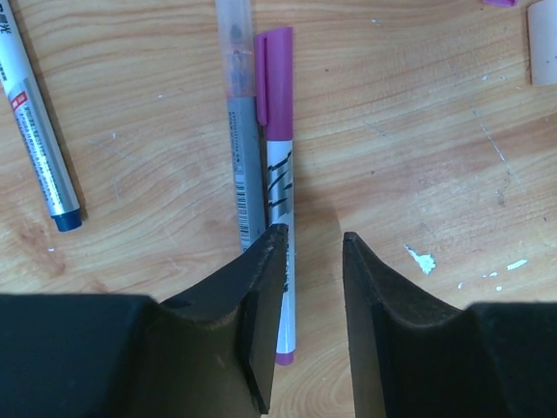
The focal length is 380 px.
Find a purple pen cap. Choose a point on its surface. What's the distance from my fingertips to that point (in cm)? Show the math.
Where the fingertips would meet: at (313, 236), depth ≈ 14.9 cm
Purple pen cap: at (273, 43), depth ≈ 13.4 cm
Forward = object depth − fingertip depth = 13.4 − 14.9 = -1.5 cm
Right of the fingertips ≈ -1.4 cm
Down from the fingertips ≈ -7.0 cm
Straight-line distance = √(forward² + right² + down²) = √((-1.5)² + (-1.4)² + (-7.0)²) = 7.3 cm
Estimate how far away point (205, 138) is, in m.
0.153
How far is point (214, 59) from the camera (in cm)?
14.6
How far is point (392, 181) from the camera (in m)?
0.158
